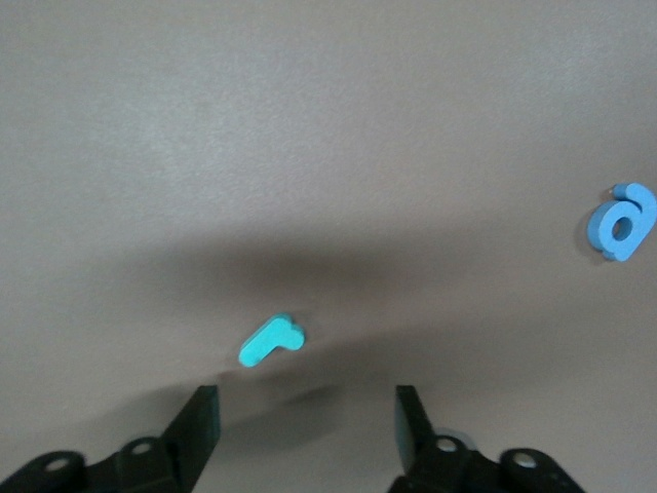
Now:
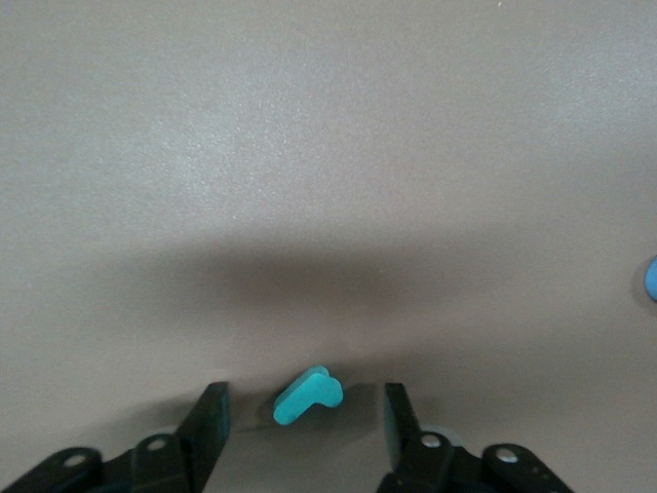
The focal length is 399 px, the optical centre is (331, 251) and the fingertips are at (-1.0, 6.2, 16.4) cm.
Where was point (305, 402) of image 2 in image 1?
[269, 345]
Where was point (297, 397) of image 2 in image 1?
[261, 341]
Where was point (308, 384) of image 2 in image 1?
[271, 329]
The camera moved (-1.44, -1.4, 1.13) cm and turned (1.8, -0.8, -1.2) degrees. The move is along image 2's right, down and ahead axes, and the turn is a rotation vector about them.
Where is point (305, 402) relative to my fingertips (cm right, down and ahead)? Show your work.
In image 1: (269, 345)
Lens distortion: small
With the camera's turn undone = (269, 345) rotated by (-1.8, 0.8, 1.2) degrees = (272, 357)
Disparity in y = 357 − 402 = -45 px
Pixels from centre = 357 − 251 = 106 px
Depth = (focal length × move down − pixels from centre × move ahead) ÷ disparity = (399 × (-1.4) − 106 × 1.13) ÷ (-45) = (-558.6 − 119.78) ÷ (-45) = -678.38 ÷ (-45) = 15.1 cm
Right of the camera = (x − centre x) × depth ÷ focal length = (305 − 331) × 15.1 ÷ 399 = -1.0 cm
Down from the camera = (y − centre y) × depth ÷ focal length = (402 − 251) × 15.1 ÷ 399 = 5.7 cm
Offset = (right, down, depth) − fingertips = (-1.0, 5.7, 15.1) − (-1.0, 6.2, 16.4) = (0.0, -0.5, -1.3) cm
Would the fingertips close on that exact spot? yes
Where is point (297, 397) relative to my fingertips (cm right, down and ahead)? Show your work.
In image 1: (261, 341)
Lens distortion: small
With the camera's turn undone = (261, 341) rotated by (-1.8, 0.8, 1.2) degrees = (264, 353)
Disparity in y = 353 − 397 = -44 px
Pixels from centre = 353 − 251 = 102 px
Depth = (focal length × move down − pixels from centre × move ahead) ÷ disparity = (399 × (-1.4) − 102 × 1.13) ÷ (-44) = (-558.6 − 115.26) ÷ (-44) = -673.86 ÷ (-44) = 15.3 cm
Right of the camera = (x − centre x) × depth ÷ focal length = (297 − 331) × 15.3 ÷ 399 = -1.3 cm
Down from the camera = (y − centre y) × depth ÷ focal length = (397 − 251) × 15.3 ÷ 399 = 5.6 cm
Offset = (right, down, depth) − fingertips = (-1.3, 5.6, 15.3) − (-1.0, 6.2, 16.4) = (-0.3, -0.6, -1.1) cm
Would the fingertips close on that exact spot? yes
